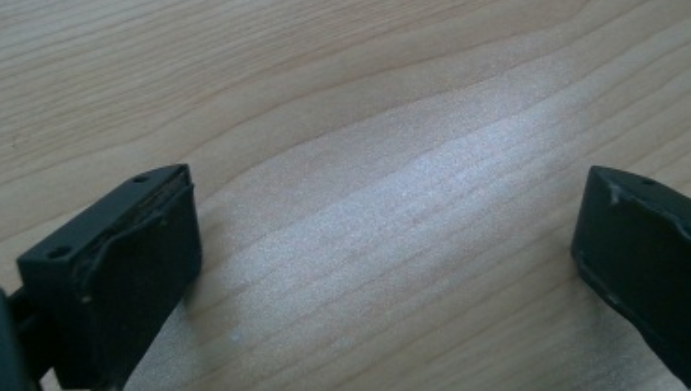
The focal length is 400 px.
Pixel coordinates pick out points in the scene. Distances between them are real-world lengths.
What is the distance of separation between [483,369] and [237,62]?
13.1 cm

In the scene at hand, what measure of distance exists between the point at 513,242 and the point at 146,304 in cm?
10.4

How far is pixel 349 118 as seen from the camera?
140mm

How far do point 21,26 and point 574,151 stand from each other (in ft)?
0.676

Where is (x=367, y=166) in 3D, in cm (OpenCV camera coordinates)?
(0.8, -1.0, 13.5)

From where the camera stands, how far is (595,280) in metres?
0.092

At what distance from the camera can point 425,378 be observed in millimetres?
118

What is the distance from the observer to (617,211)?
82 millimetres

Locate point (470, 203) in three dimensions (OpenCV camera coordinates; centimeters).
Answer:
(4.1, 0.3, 13.1)

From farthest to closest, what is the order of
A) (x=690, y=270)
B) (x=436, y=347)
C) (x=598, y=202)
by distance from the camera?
(x=436, y=347), (x=598, y=202), (x=690, y=270)

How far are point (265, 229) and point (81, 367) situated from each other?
6.8 cm

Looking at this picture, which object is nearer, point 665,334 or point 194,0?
point 665,334

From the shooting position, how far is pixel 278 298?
0.125 metres

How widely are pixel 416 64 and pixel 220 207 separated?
85 millimetres

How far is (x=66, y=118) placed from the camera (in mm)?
143

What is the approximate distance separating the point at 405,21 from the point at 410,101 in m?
0.034

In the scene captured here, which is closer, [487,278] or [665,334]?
[665,334]

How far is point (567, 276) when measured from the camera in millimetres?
124

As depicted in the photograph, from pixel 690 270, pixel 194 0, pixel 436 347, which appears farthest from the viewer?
pixel 194 0

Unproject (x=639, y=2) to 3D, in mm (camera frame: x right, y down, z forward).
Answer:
(112, -74, 147)

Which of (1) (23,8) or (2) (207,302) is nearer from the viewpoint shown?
(2) (207,302)

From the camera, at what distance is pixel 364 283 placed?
4.93 inches

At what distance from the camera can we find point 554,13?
14.8cm
